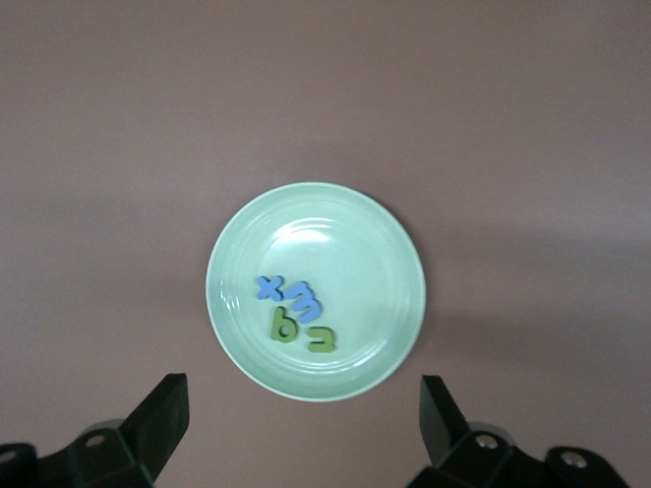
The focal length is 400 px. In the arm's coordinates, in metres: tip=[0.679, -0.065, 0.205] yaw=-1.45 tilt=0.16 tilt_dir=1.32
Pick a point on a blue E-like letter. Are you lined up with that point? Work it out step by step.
Blue E-like letter: at (305, 299)
Going straight down, the gripper lands at: (351, 306)
Error right in the image ≈ -0.042 m
Error up in the image ≈ 0.008 m
Image right, in the arm's axes = (cos(yaw), sin(yaw)) = (cos(-1.45), sin(-1.45)) = (0.121, -0.993)
Image up, in the arm's axes = (-sin(yaw), cos(yaw)) = (0.993, 0.121)
Move = error right · image right + error up · image up = -0.042 · (0.121, -0.993) + 0.008 · (0.993, 0.121) = (0.003, 0.043) m
Target = tip + move = (0.679, -0.065) + (0.003, 0.043) = (0.682, -0.022) m
Length of the move = √(0.003² + 0.043²) = 0.043 m
Lined up (within 0.02 m)? 0.043 ≥ 0.02, so no
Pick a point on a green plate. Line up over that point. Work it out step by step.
Green plate: at (399, 305)
Going straight down, the gripper lands at: (351, 306)
Error right in the image ≈ 0.045 m
Error up in the image ≈ 0.003 m
Image right, in the arm's axes = (cos(yaw), sin(yaw)) = (cos(-1.45), sin(-1.45)) = (0.121, -0.993)
Image up, in the arm's axes = (-sin(yaw), cos(yaw)) = (0.993, 0.121)
Move = error right · image right + error up · image up = 0.045 · (0.121, -0.993) + 0.003 · (0.993, 0.121) = (0.008, -0.044) m
Target = tip + move = (0.679, -0.065) + (0.008, -0.044) = (0.687, -0.109) m
Length of the move = √(0.008² + (-0.044)²) = 0.045 m
Lined up to begin with (within 0.02 m)? 0.045 ≥ 0.02, so no
